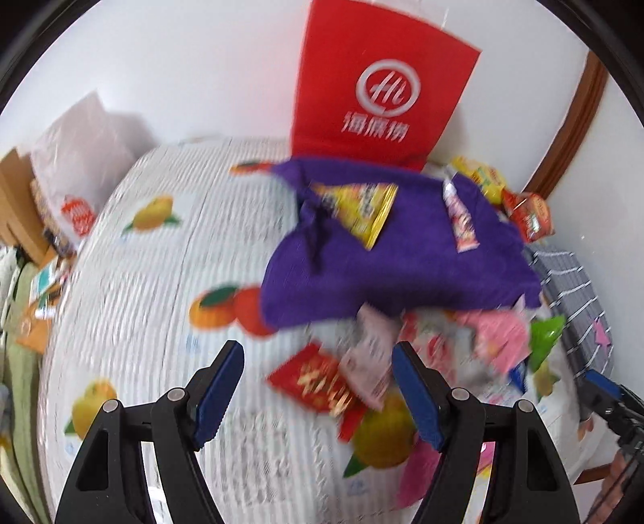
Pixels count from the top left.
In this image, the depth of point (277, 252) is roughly 20 cm.
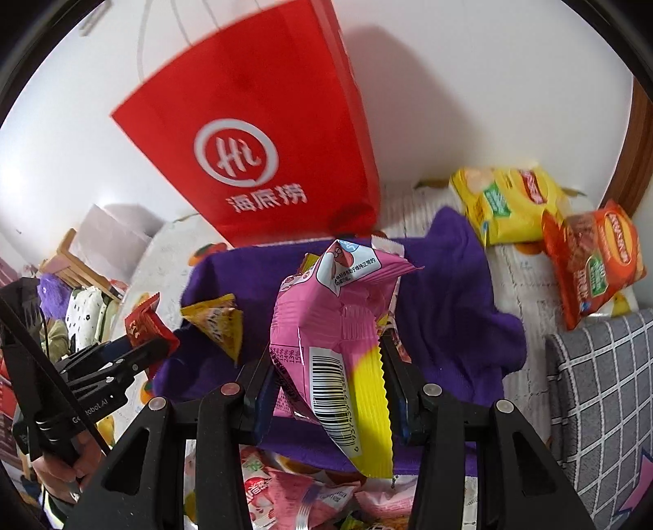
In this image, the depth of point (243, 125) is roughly 17 cm.
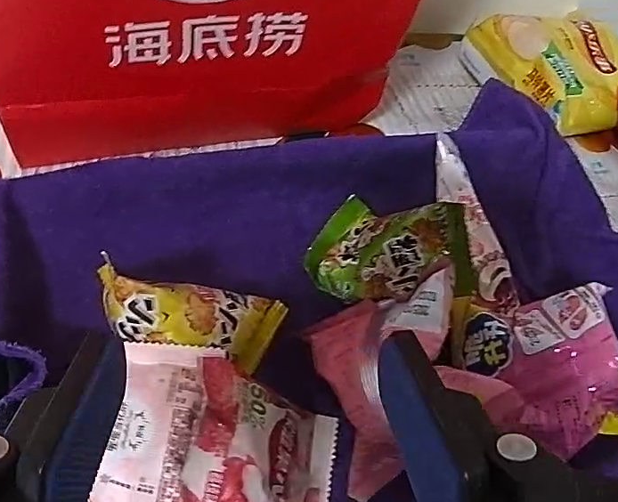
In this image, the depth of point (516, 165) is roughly 32 cm.
